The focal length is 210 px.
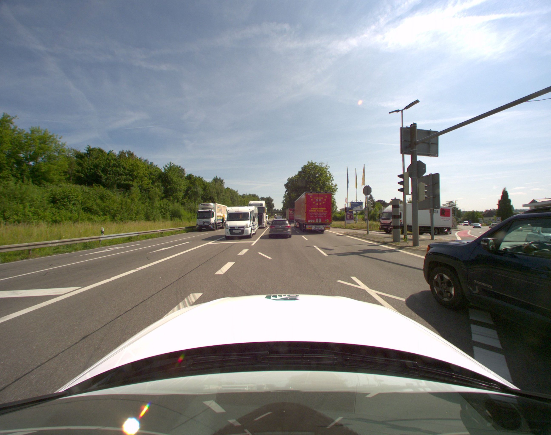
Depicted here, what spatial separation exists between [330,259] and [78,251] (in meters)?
15.2

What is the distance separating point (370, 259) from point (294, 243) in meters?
5.40

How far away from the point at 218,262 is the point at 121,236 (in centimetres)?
1413

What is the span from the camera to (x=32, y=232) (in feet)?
45.8

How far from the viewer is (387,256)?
8.17 metres

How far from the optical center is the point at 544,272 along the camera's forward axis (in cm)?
218

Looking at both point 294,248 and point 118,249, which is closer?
point 294,248

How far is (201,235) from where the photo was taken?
21797 millimetres

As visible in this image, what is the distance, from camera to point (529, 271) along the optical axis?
2.31 meters

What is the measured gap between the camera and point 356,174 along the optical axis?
43031mm

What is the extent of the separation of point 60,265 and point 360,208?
4048 cm

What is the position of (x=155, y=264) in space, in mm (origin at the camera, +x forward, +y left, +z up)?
(7514, 4521, -1737)

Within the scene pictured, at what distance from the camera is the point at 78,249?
12.8m

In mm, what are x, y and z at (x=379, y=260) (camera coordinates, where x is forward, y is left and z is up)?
(7418, -3615, -1561)

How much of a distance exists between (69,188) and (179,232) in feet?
73.7

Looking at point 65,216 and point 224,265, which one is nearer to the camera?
point 224,265

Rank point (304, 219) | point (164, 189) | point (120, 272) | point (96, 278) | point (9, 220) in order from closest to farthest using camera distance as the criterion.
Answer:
point (96, 278), point (120, 272), point (304, 219), point (9, 220), point (164, 189)

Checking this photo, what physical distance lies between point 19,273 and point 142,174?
145ft

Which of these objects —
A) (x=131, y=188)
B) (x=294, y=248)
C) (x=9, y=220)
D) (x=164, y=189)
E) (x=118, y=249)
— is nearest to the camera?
(x=294, y=248)

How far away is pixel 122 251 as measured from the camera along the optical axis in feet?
37.8

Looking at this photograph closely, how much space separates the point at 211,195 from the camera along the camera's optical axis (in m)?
71.6

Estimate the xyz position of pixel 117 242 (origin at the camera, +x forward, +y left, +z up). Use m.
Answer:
(16.41, 12.88, -2.05)

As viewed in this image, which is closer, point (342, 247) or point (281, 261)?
point (281, 261)
